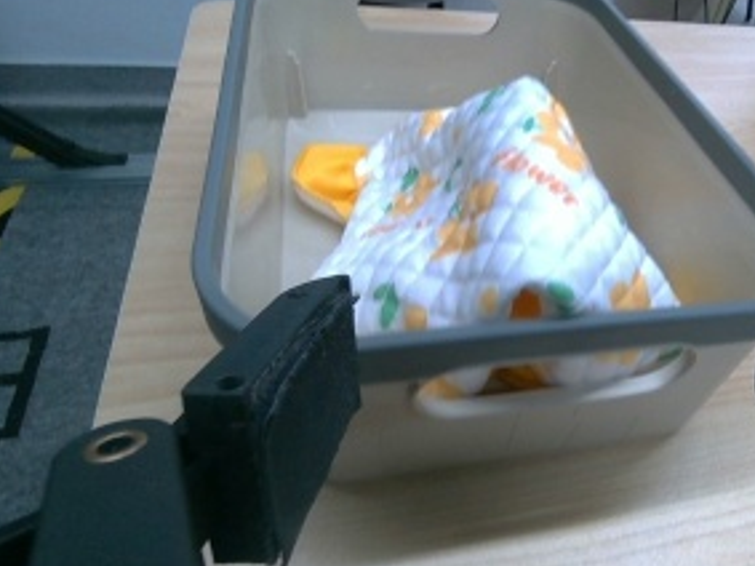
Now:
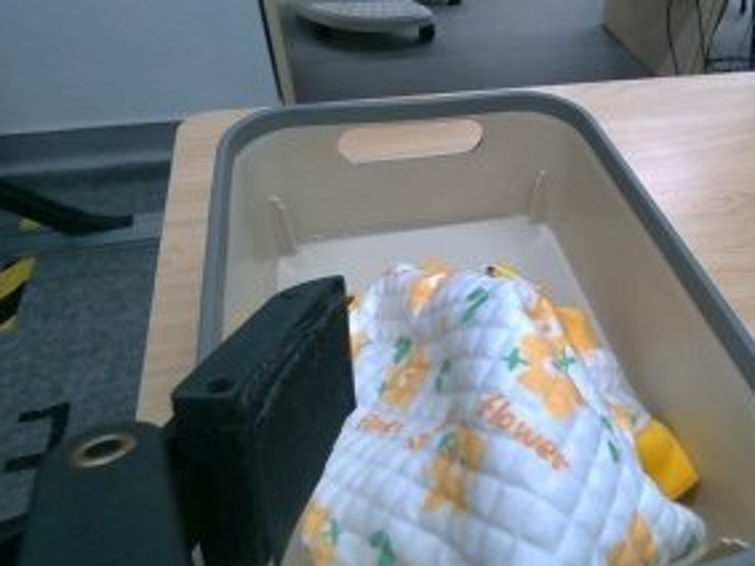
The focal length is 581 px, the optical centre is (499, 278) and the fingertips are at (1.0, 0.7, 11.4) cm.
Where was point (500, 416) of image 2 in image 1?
[514, 162]
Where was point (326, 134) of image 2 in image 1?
out of view
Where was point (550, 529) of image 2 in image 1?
[560, 242]
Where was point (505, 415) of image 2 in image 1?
[519, 160]
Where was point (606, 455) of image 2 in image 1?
[613, 217]
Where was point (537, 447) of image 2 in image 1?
[549, 185]
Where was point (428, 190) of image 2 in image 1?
[441, 70]
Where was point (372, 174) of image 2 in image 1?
[388, 45]
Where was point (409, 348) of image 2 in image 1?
[417, 176]
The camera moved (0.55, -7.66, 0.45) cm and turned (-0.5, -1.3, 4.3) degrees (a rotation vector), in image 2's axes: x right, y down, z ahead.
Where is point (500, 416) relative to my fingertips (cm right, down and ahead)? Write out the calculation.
Match in image 1: (514, 162)
Lens distortion: small
Corrected for the turn = (514, 162) rotated by (0.5, 1.3, -4.3) degrees = (518, 155)
Parallax in y = 155 - 416 = -261 px
Pixels from centre = 155 - 278 = -123 px
Depth = (focal length * move down - pixels from centre * move ahead) / parallax = (581 * (-7.66) - (-123) * 0.45) / (-261) = (-4450.46 - (-55.35)) / (-261) = -4395.11 / (-261) = 16.8 cm
Right of the camera = (x - centre x) * depth / focal length = (500 - 499) * 16.8 / 581 = 0.0 cm
Down from the camera = (y - centre y) * depth / focal length = (416 - 278) * 16.8 / 581 = 4.0 cm
Offset = (right, down, depth) - fingertips = (0.0, 4.0, 16.8) - (1.0, 0.7, 11.4) = (-1.0, 3.3, 5.4) cm
Between the fingers? no
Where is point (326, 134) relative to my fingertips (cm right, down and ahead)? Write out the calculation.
Match in image 1: out of view, so can't triangulate
Estimated depth ≈ 31.6 cm
Right of the camera = (x - centre x) * depth / focal length = (326 - 499) * 31.6 / 581 = -9.4 cm
Down from the camera = (y - centre y) * depth / focal length = (134 - 278) * 31.6 / 581 = -7.8 cm
Offset = (right, down, depth) - fingertips = (-9.4, -7.8, 31.6) - (1.0, 0.7, 11.4) = (-10.4, -8.5, 20.2) cm
Between the fingers? no
